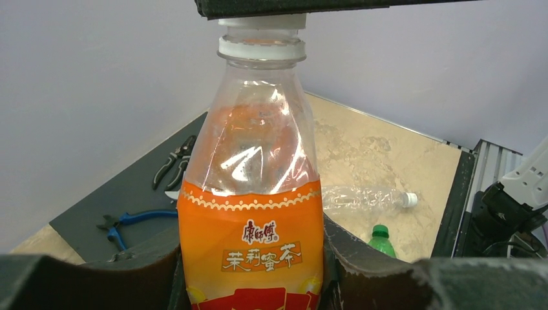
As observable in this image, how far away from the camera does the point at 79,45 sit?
0.51m

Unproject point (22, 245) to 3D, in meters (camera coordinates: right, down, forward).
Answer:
(-0.515, 0.180, 0.556)

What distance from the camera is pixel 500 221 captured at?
0.52m

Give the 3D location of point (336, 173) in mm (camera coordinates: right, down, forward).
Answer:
(145, 43, 689)

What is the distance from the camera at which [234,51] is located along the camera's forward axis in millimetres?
87

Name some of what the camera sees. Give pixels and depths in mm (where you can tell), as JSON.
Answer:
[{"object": "pale table", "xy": [375, 152], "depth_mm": 739}, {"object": "black bar", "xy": [291, 6]}, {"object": "clear bottle", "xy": [362, 197]}, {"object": "green bottle", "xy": [380, 239], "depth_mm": 535}, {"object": "dark mat", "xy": [139, 191], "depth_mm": 593}]

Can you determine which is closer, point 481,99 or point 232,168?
point 232,168

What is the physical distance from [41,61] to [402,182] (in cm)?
77.1

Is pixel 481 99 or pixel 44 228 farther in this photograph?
pixel 481 99

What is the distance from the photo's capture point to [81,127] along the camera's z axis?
1.894 ft

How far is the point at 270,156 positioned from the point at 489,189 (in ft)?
1.93

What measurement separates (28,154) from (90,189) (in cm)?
15.6

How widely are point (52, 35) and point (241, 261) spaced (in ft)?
1.96

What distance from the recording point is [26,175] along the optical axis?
530mm

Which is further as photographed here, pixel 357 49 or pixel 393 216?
pixel 357 49

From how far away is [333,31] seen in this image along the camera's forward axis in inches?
31.62

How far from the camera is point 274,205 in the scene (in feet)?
0.26

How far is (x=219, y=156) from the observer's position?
0.08 meters
